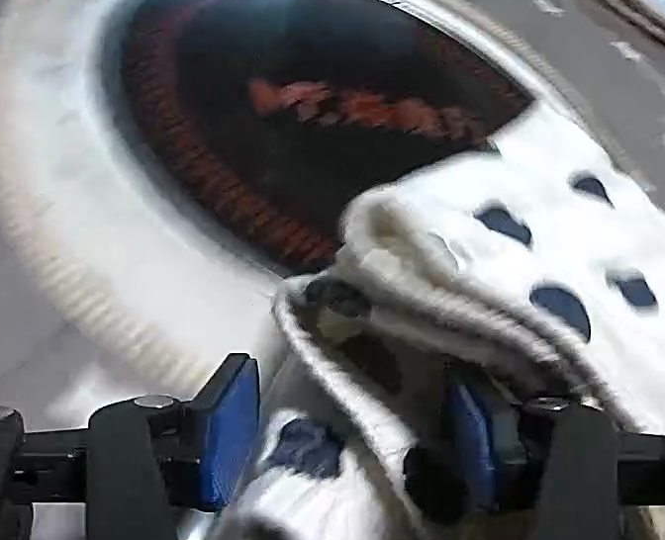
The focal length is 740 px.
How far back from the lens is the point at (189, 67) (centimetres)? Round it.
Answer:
27 centimetres
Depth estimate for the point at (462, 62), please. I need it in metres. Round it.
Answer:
0.36 metres
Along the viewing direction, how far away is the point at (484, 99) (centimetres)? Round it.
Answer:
35 centimetres
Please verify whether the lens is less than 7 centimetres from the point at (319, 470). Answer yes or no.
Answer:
no
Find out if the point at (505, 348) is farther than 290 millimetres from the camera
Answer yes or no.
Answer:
no
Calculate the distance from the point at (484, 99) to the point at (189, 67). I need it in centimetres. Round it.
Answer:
15 centimetres
